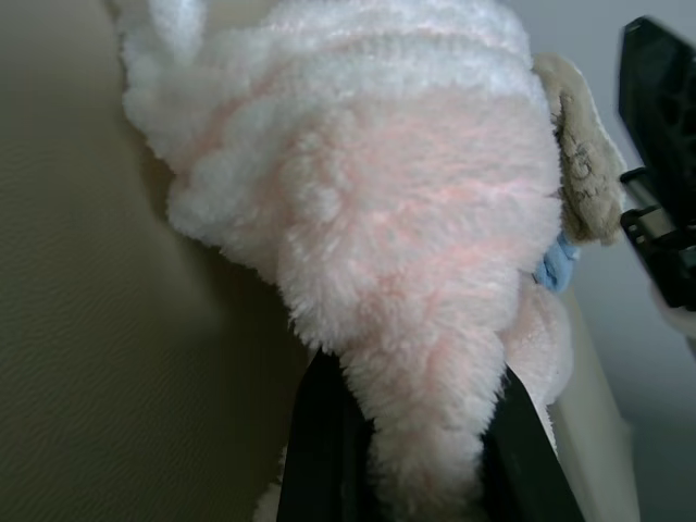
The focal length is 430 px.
Pixel (361, 41) appears at a camera distance of 7.0 cm.
Going straight from pixel (650, 110) to pixel (471, 212) covers 11.9 cm.
From the viewpoint of this photo, pixel (381, 96) is 6.3 cm away.
